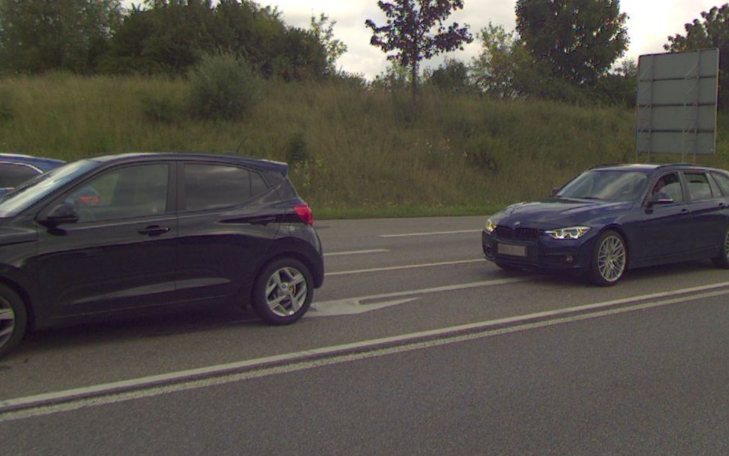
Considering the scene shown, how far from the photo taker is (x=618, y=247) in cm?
945

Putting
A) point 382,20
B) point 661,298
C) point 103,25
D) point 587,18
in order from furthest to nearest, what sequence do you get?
point 103,25 → point 587,18 → point 382,20 → point 661,298

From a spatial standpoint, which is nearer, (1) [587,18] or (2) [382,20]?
(2) [382,20]

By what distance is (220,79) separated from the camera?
26.8m

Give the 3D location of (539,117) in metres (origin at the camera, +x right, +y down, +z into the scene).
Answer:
(7.53, -4.54, 32.67)

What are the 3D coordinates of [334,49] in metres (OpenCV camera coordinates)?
(-1.44, -8.24, 36.62)

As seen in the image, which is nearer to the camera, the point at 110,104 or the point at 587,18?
the point at 110,104

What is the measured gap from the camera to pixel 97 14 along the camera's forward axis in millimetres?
42586

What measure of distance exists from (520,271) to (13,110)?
70.5 ft

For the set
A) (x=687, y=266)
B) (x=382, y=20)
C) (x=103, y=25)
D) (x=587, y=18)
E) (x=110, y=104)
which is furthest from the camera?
(x=103, y=25)

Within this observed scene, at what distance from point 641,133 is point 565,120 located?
3235 millimetres

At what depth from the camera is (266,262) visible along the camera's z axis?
22.7 ft

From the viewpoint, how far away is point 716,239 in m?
10.8

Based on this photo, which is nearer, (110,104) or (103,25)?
(110,104)

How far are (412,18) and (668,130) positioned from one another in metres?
11.2

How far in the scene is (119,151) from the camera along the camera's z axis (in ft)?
78.5

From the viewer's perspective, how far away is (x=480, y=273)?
953 cm

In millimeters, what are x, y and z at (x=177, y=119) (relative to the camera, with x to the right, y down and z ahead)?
(-6228, -3469, 25899)

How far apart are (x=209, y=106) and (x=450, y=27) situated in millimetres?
9515

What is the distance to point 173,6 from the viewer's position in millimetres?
36783

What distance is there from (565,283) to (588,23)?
3532cm

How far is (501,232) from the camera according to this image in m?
9.58

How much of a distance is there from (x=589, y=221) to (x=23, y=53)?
39.6 m
